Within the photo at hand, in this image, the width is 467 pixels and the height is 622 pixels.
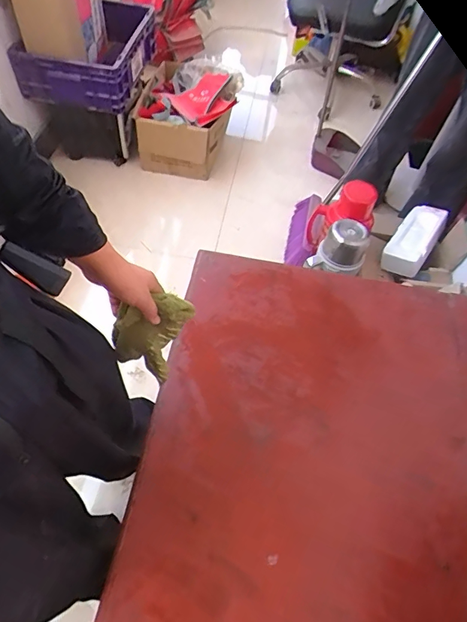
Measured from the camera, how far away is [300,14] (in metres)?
2.001

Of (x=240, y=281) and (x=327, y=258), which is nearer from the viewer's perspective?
(x=240, y=281)

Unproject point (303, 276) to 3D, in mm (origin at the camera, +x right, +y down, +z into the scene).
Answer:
(147, -73, 912)

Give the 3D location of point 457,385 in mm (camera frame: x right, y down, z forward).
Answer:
(406, 135, 783)

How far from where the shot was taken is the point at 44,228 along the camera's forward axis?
1.357ft

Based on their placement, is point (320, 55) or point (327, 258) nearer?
point (327, 258)

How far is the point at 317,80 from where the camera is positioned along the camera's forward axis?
7.393 ft

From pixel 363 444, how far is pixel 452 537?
0.578ft

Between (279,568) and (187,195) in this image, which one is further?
(187,195)

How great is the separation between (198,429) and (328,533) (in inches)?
10.01

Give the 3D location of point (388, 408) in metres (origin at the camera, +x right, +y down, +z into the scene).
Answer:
(0.265, 0.168, 0.741)

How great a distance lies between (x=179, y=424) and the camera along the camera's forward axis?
721 millimetres

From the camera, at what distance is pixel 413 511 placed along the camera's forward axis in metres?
0.660

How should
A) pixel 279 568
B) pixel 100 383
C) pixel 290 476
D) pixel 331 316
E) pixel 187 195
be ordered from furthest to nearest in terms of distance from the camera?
1. pixel 187 195
2. pixel 331 316
3. pixel 290 476
4. pixel 279 568
5. pixel 100 383

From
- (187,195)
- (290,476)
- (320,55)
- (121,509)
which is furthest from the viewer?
(320,55)

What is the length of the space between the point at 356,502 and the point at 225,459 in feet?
0.698

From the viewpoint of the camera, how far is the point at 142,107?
5.697 ft

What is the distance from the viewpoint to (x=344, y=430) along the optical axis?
28.35 inches

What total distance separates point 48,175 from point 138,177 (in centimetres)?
151.5

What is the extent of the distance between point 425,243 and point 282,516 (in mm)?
972

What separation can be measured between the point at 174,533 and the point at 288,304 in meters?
0.459

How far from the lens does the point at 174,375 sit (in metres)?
0.776

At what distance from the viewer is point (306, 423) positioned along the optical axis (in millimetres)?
732
